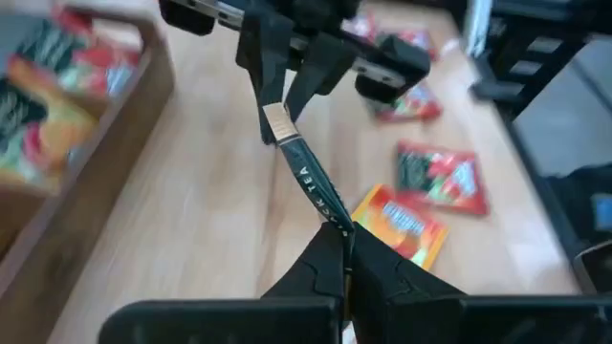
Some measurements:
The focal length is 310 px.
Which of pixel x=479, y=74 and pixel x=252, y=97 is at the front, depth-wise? The closer one is pixel x=252, y=97.
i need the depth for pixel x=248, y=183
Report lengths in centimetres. Roughly 24.1 cm.
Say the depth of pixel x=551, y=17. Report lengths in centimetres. It's about 46.7 cm away.
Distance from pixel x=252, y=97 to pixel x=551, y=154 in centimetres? Roughly 176.9 cm in a straight line.
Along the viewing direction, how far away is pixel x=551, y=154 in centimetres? The depth is 153.4 cm.
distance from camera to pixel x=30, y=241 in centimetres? That's 15.1 cm.
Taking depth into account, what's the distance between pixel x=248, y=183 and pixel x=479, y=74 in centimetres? About 32.2 cm.
